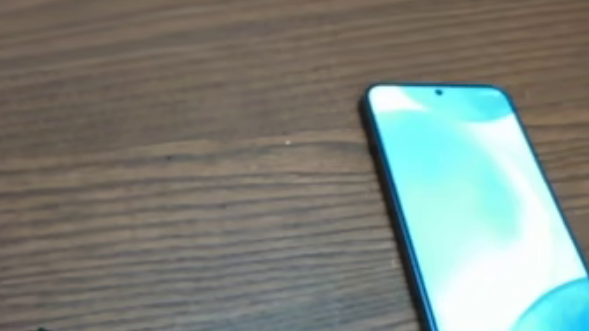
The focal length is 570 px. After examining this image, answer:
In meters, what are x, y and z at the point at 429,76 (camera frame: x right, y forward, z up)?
(0.067, 0.277, 0.044)

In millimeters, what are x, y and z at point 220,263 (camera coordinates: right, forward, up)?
(-25, 200, -34)

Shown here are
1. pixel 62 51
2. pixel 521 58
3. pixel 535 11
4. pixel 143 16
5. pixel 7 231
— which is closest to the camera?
pixel 7 231

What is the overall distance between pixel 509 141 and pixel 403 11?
9.7 cm

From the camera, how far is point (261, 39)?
10.52 inches

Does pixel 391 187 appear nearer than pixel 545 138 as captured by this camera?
Yes

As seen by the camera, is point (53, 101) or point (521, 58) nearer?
point (53, 101)

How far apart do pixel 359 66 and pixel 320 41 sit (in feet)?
0.073

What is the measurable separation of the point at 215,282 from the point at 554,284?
127 mm

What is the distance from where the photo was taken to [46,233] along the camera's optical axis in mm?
195

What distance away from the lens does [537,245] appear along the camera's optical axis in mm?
220

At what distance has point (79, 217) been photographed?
200 mm

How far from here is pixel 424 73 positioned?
278 mm

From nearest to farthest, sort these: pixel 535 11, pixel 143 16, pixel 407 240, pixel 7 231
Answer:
pixel 7 231
pixel 407 240
pixel 143 16
pixel 535 11

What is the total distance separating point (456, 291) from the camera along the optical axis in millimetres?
203

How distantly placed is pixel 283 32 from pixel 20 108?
0.387 ft

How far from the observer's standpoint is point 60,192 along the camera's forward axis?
204 mm

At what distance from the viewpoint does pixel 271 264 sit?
20.3 cm

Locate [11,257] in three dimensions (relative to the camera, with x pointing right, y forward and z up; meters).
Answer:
(-0.089, 0.188, -0.029)

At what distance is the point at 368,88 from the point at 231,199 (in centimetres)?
8.3

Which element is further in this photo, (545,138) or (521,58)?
(521,58)

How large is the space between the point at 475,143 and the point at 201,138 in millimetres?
117

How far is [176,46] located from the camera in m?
0.254
